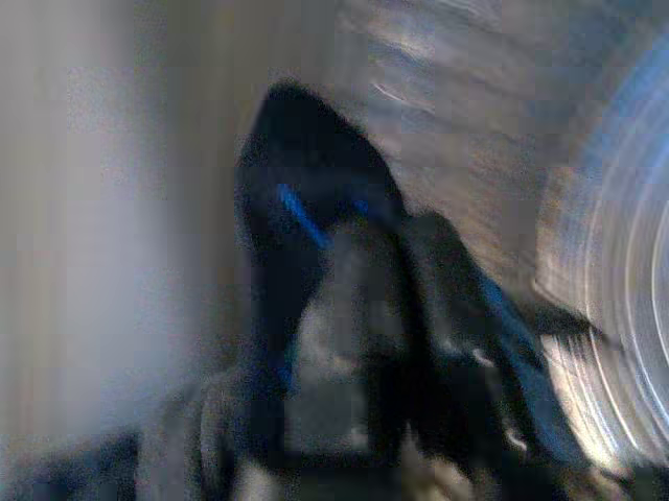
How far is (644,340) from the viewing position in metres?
0.42

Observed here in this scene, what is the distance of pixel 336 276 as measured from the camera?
6.5 centimetres

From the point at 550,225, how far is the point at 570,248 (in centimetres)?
3.3

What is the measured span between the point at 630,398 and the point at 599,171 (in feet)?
0.75

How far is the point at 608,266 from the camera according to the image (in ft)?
1.45

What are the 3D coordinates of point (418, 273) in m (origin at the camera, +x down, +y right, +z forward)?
(0.004, 0.013, 0.066)

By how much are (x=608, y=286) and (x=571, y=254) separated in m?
0.05

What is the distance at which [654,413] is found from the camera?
1.354ft

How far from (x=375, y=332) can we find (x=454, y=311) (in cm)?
1.2

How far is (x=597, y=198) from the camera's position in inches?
17.14

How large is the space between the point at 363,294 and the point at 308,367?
0.01 meters

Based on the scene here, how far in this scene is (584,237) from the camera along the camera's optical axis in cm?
44.6

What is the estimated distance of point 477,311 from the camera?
6.0cm

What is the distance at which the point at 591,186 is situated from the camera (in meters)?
0.43

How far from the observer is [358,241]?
0.07 metres

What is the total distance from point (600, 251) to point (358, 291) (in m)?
0.47

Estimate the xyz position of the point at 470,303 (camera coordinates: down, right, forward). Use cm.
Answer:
(0.8, 2.0, 6.1)

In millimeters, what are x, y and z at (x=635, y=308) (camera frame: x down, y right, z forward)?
(65, 305, 430)
